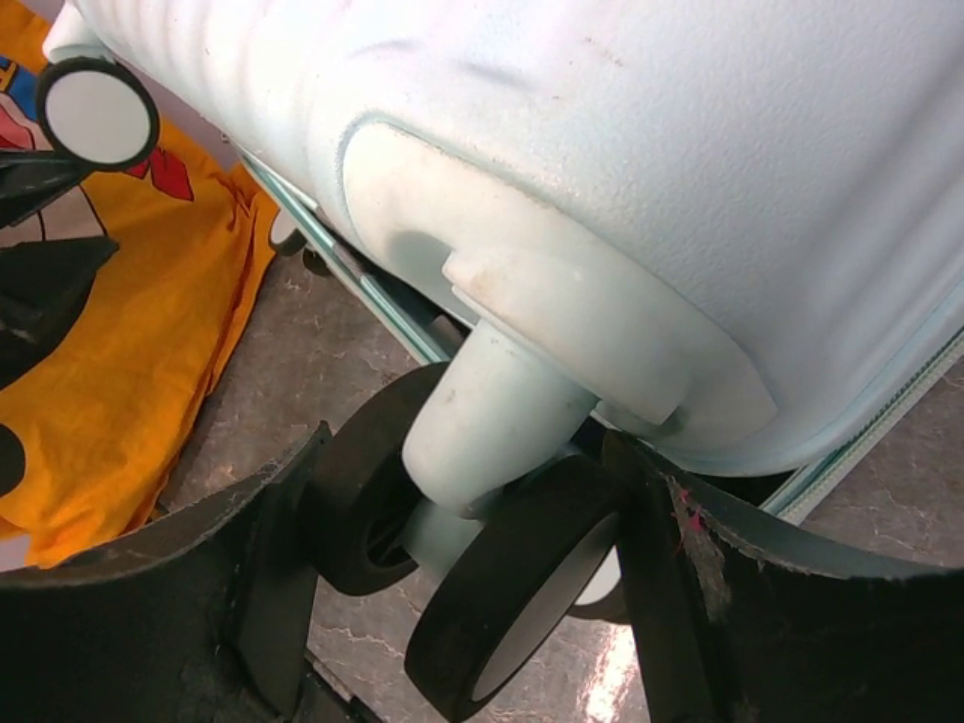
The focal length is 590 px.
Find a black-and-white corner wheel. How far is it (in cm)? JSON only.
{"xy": [98, 119], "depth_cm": 30.5}
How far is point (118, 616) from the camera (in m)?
0.058
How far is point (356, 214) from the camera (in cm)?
12.9
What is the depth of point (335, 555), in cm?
11.6
